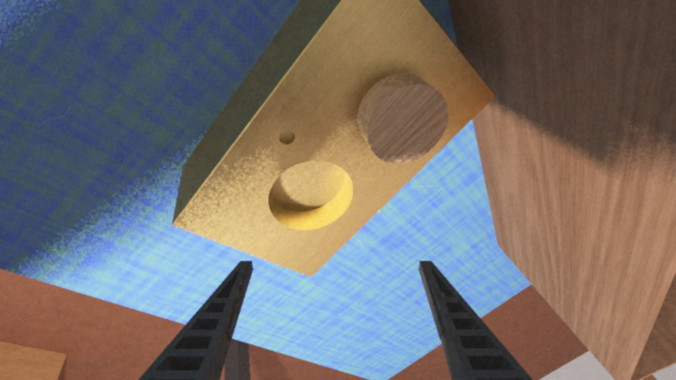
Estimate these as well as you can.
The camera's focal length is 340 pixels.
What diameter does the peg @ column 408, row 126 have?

0.036 m

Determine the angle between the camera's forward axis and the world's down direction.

39°

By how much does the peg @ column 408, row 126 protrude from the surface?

0.014 m

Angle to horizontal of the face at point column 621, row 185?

90°

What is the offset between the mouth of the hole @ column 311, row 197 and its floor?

0.015 m

